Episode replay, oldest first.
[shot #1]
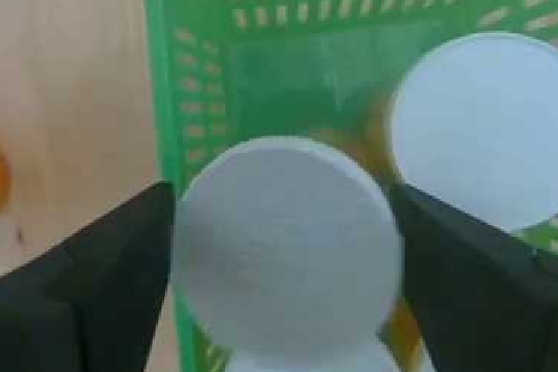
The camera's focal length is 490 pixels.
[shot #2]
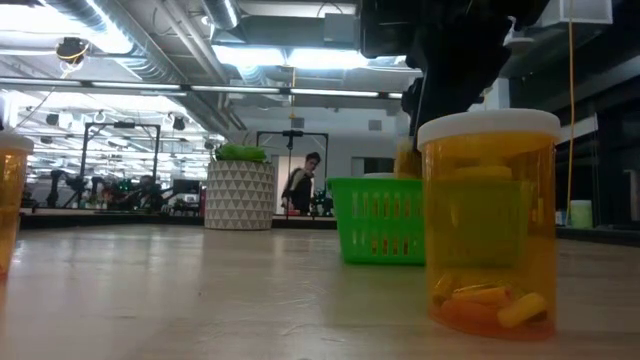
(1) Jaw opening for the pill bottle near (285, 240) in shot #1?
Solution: Approx. 42 mm.
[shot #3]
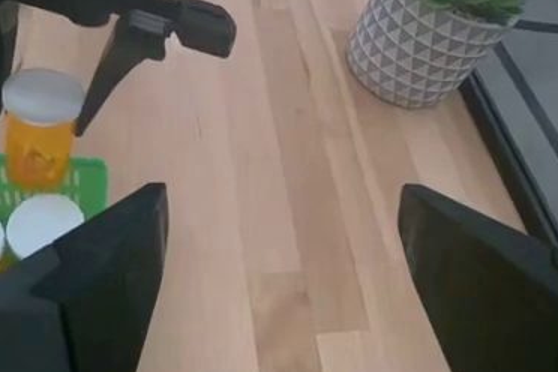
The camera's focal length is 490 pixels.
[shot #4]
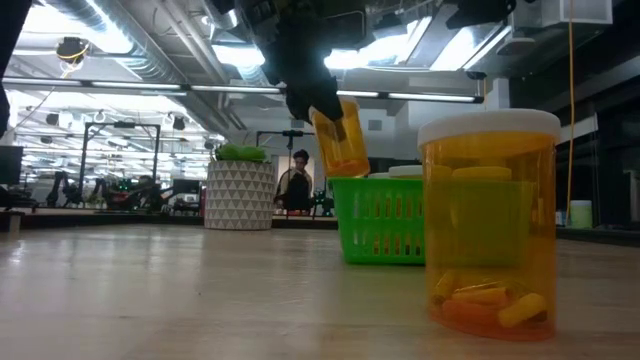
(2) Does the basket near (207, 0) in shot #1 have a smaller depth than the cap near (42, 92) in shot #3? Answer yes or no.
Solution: Yes.
